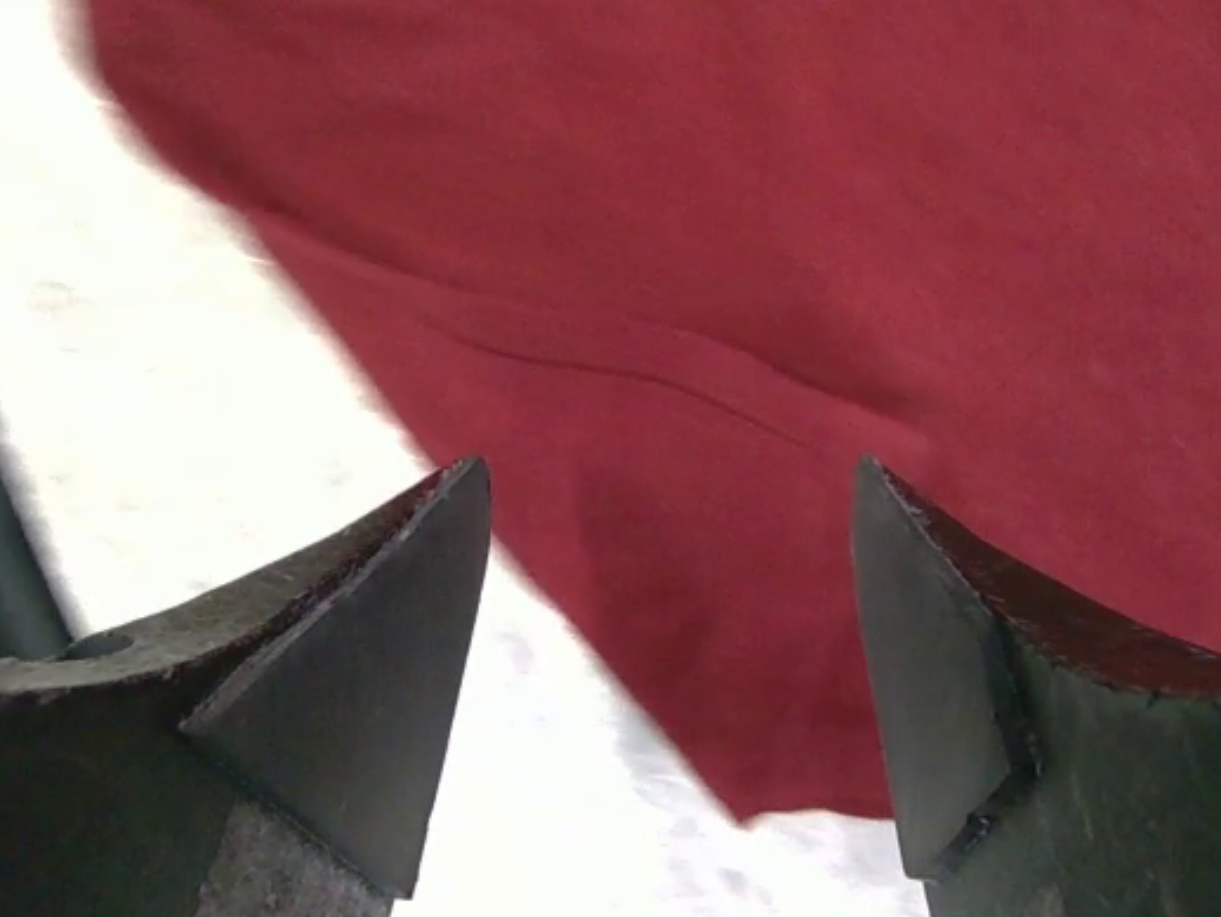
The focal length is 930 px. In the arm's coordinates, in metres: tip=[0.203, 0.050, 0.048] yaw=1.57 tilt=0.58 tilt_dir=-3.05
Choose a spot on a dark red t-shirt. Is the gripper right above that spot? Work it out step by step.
Dark red t-shirt: at (708, 159)
Where the gripper would land: (681, 412)
Error right in the picture ~ 0.005 m
Error up in the picture ~ 0.048 m
Picture right, in the arm's axes = (cos(yaw), sin(yaw)) = (cos(1.57), sin(1.57)) = (0.001, 1.000)
Picture up, in the arm's axes = (-sin(yaw), cos(yaw)) = (-1.000, 0.001)
Move = error right * picture right + error up * picture up = 0.005 * (0.001, 1.000) + 0.048 * (-1.000, 0.001) = (-0.048, 0.005) m
Goal = tip + move = (0.203, 0.050) + (-0.048, 0.005) = (0.155, 0.055) m
Length of the move = sqrt((-0.048)**2 + 0.005**2) = 0.048 m
Lined up (within 0.02 m)? 0.048 >= 0.02, so no
